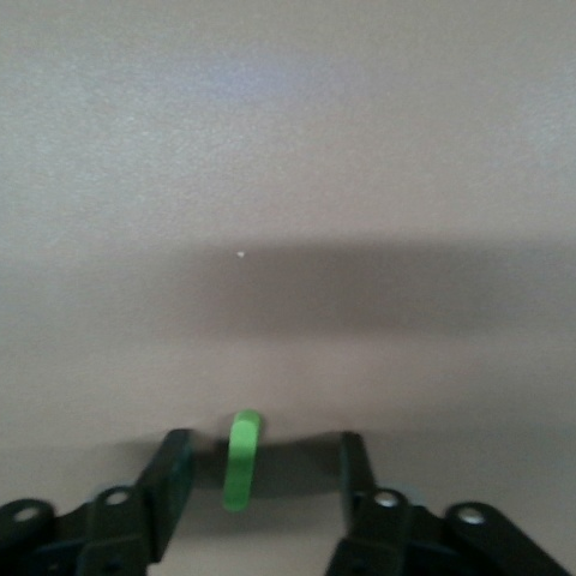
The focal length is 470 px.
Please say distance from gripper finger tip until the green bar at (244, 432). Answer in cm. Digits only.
2.1
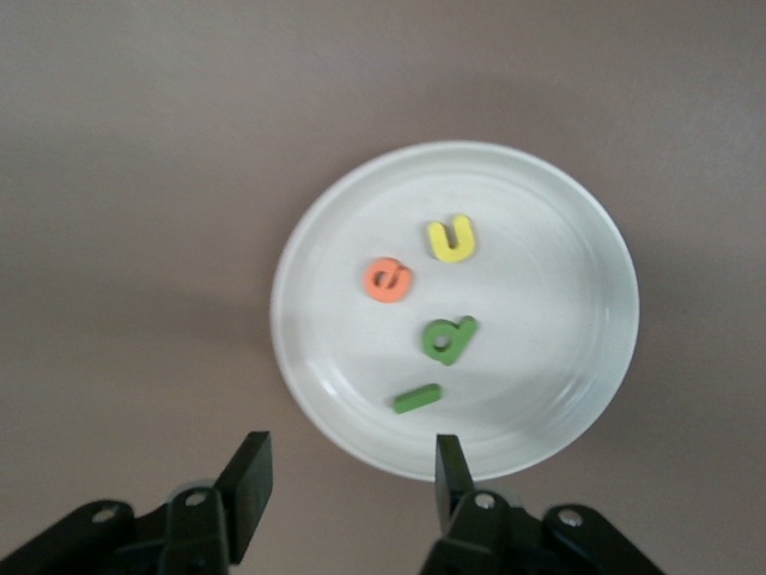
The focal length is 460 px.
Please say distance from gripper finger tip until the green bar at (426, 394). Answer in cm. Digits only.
12.8
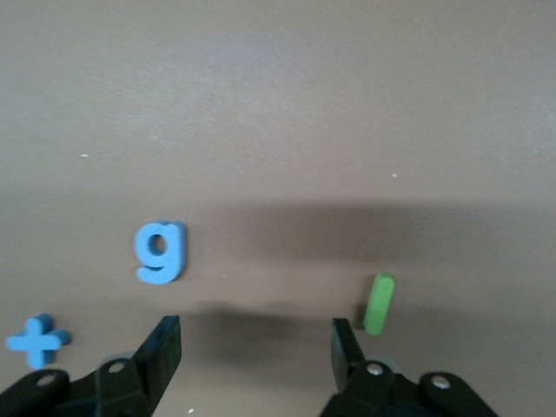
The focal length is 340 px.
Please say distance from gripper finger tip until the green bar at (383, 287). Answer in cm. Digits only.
6.8
